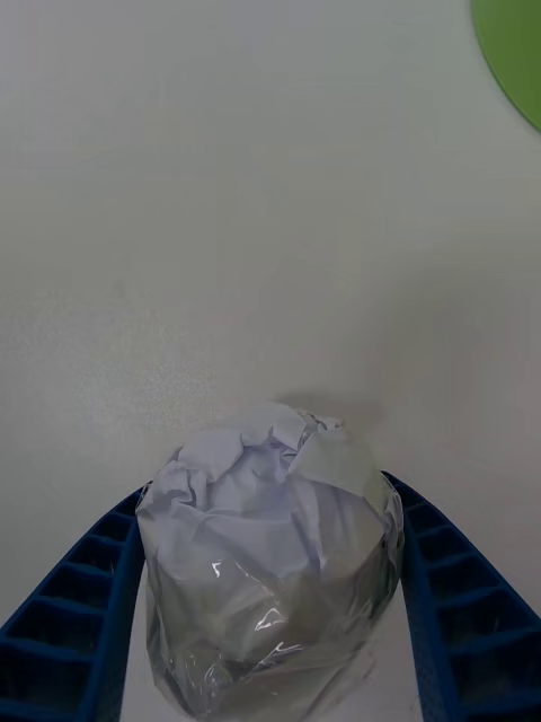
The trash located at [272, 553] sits 8.9 centimeters from the camera.
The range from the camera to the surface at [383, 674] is 15.4 centimeters.
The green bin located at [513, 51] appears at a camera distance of 15.4 centimeters.
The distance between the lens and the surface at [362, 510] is 9.7 centimeters.
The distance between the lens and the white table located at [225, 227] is 16.2 centimeters.
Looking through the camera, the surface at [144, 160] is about 16.3 centimeters away.
